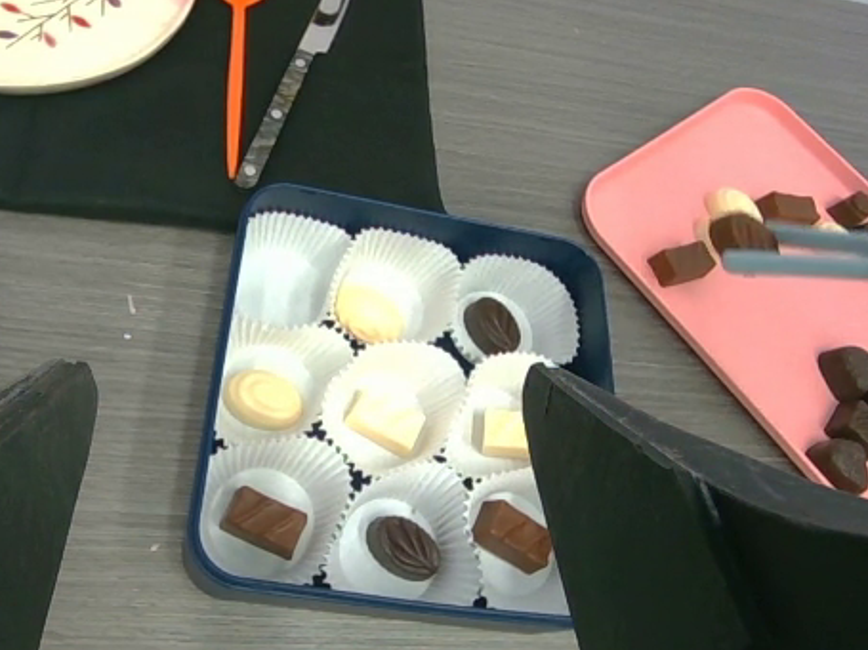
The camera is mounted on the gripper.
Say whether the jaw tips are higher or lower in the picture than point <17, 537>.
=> In the picture, the jaw tips appear higher than point <17, 537>.
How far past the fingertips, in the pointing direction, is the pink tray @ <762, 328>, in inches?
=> The pink tray @ <762, 328>: 7.3 in.
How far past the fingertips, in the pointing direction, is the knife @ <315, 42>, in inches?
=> The knife @ <315, 42>: 13.3 in.
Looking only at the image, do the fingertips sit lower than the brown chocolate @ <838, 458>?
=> No.
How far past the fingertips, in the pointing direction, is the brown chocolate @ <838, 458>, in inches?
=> The brown chocolate @ <838, 458>: 4.0 in.
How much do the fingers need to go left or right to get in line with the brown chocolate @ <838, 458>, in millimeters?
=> Probably 282 mm right.
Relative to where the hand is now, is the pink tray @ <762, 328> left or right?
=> Right!
